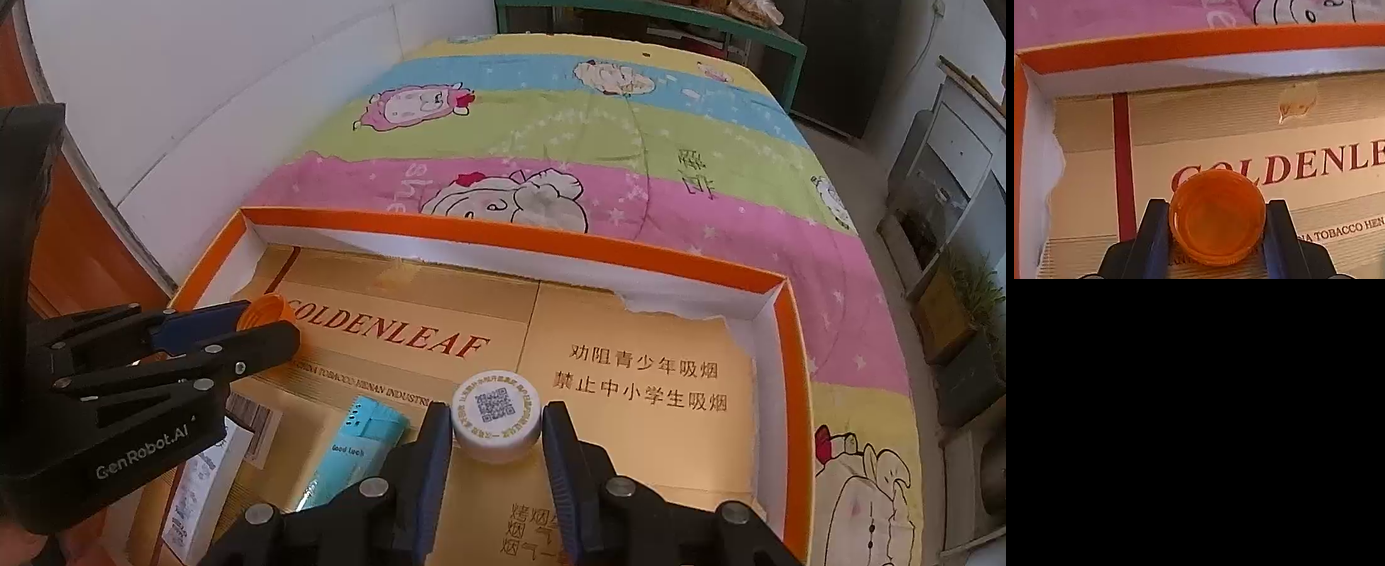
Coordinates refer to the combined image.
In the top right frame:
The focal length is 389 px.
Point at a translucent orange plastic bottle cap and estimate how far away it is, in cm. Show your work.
Position in the image: (1216, 225)
Edge pixels: (1204, 171), (1232, 265)
Size in the image = √((1232 - 1204)² + (265 - 171)²) = 98 px
Real size ≈ 3.2 cm
Distance from the camera = focal length · real size / size in the image = 389 · 3.2 / 98 = 12.7 cm
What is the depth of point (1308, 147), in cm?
15.3
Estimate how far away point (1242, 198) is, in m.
0.12
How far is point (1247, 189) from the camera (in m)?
0.12
